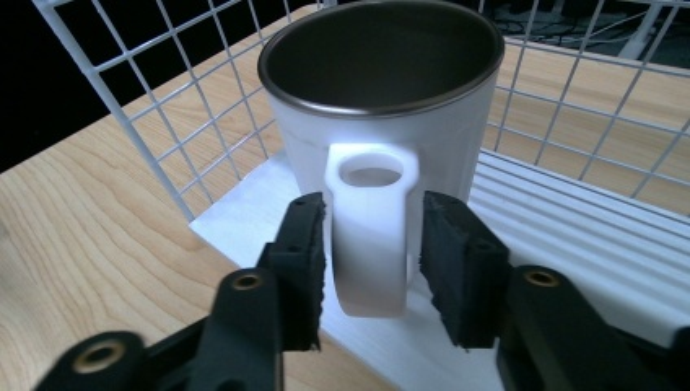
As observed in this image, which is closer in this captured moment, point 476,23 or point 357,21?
point 476,23

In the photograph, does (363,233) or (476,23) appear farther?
(476,23)

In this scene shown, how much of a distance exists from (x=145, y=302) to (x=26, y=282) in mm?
89

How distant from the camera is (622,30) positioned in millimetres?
1638

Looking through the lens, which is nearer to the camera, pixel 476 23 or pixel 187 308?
pixel 476 23

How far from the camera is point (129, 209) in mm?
256

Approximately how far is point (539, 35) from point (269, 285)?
6.665 ft

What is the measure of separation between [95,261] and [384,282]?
222 millimetres

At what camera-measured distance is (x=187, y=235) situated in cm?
23.3

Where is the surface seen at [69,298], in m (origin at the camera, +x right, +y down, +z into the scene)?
(-0.165, 0.062, 0.211)

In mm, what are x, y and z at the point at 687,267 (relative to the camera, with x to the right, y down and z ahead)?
(161, 34, 166)

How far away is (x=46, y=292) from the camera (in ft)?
0.707

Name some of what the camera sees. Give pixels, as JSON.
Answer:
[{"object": "white wire rack", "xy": [186, 123]}, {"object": "white mug", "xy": [383, 106]}]

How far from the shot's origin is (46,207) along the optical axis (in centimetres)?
26.8

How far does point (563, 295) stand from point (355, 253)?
4.4cm

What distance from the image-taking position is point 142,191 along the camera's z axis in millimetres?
268

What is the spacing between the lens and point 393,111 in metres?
0.090

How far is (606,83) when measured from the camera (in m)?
0.297
